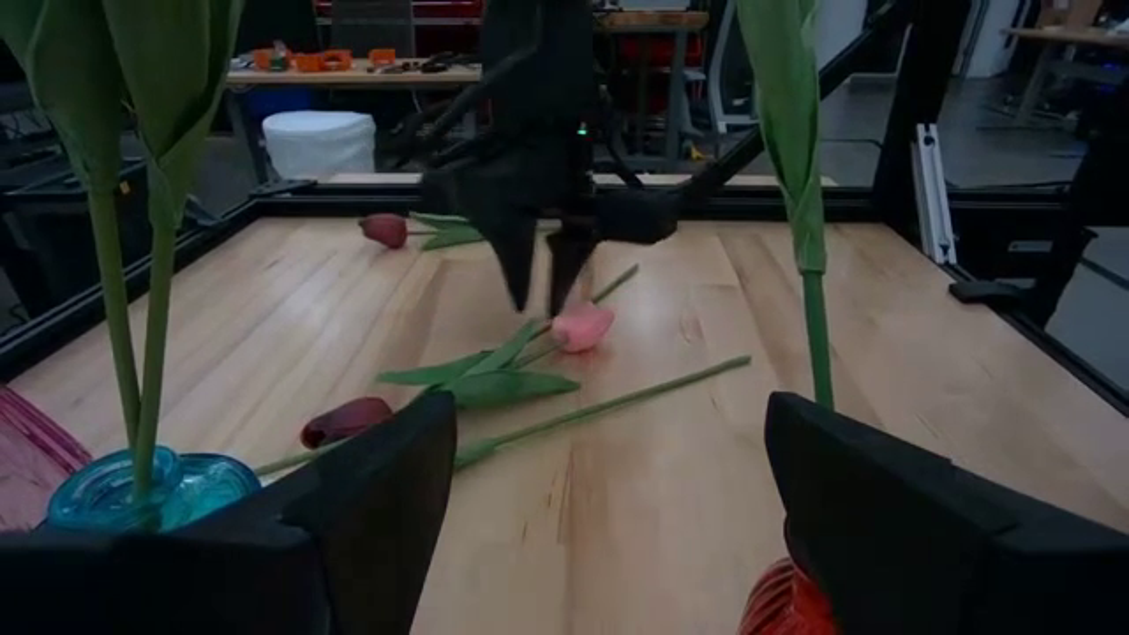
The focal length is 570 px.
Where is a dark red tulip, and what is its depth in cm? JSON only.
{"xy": [323, 431], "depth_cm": 31.1}
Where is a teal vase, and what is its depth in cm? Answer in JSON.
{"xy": [201, 482], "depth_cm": 19.2}
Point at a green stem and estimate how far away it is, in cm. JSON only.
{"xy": [103, 210], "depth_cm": 13.0}
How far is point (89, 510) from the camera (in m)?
0.176
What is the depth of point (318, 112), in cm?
259.4
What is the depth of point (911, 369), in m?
0.391
